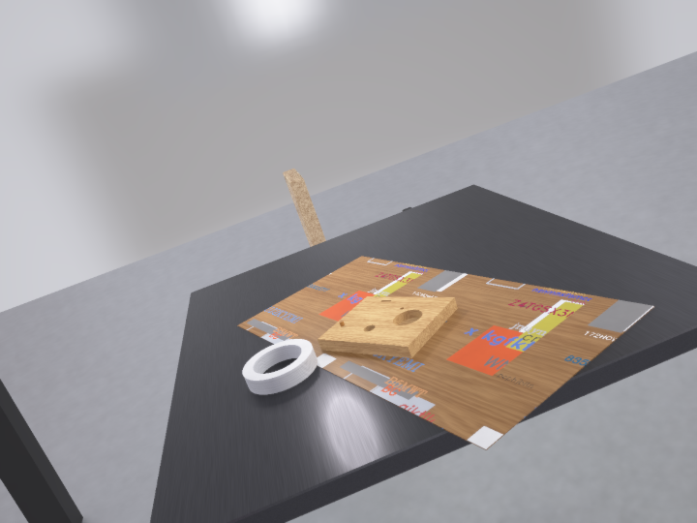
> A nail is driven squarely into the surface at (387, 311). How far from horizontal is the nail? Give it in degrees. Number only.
90
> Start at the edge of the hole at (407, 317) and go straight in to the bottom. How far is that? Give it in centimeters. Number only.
1.4
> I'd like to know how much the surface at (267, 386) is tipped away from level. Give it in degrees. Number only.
90
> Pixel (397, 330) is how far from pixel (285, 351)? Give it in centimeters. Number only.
18.4
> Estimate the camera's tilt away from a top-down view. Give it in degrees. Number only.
72
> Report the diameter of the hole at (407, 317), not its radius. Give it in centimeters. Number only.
4.5
